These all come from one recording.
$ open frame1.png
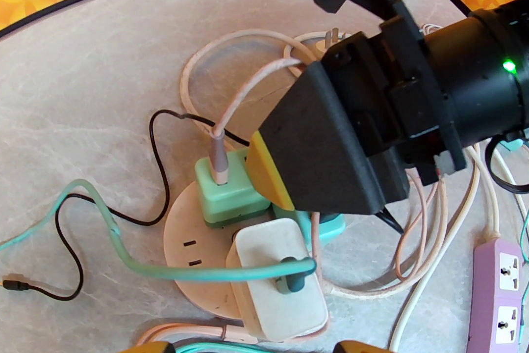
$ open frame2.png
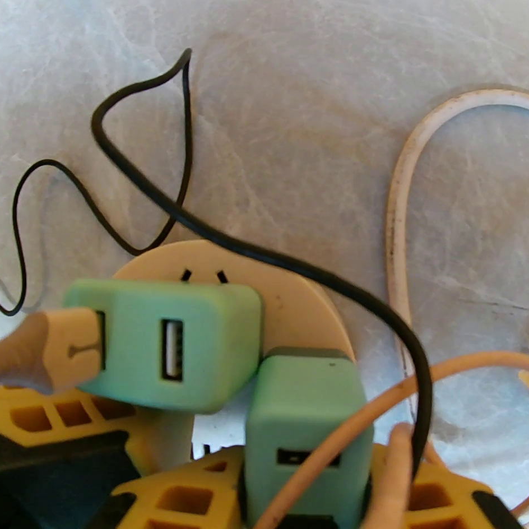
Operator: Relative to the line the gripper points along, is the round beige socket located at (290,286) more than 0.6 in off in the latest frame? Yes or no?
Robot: yes
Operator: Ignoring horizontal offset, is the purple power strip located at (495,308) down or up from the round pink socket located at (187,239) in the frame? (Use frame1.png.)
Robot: down
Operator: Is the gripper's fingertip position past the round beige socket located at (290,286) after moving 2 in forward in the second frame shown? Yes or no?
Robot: yes
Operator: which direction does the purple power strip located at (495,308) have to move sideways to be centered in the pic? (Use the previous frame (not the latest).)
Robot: left
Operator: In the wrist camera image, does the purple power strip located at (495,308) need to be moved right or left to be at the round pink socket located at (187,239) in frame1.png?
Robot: left
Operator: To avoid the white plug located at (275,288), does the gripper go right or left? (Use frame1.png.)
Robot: left
